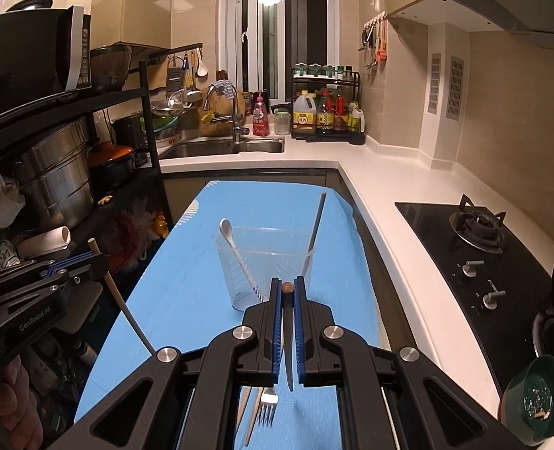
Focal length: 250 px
Input: Give the range difference of the spoon located at (227, 232) relative to the fork located at (266, 402). I need it in inches. Tell me briefly.
Output: 3.8 inches farther.
Input: By how much does the camera's distance to pixel (293, 125) exceed its distance to pixel (139, 250) in inches? Tell me briefly.
Output: 13.9 inches behind.
Input: Quick one: depth of pixel (180, 91) in inches? Tell me briefly.
Output: Around 51.5 inches.
Input: Out of pixel (346, 84) and pixel (383, 330), which is closer in? Answer in a sentence.
Output: Pixel (383, 330) is nearer.
Input: Along the viewing direction, how far away is pixel (247, 274) in inches? Tell me briefly.
Output: Looks like 15.4 inches.
Input: the depth at pixel (331, 397) in inches? Answer in a sentence.
Output: That's 11.3 inches.
Input: Calculate the distance from the fork located at (266, 402) to the spoon located at (227, 232). I need it in inches. Answer in a sentence.
Output: My estimate is 10.6 inches.
Input: Work out how far pixel (383, 330) is from pixel (139, 250). I need it in inches. Tell me briefly.
Output: Approximately 39.4 inches.
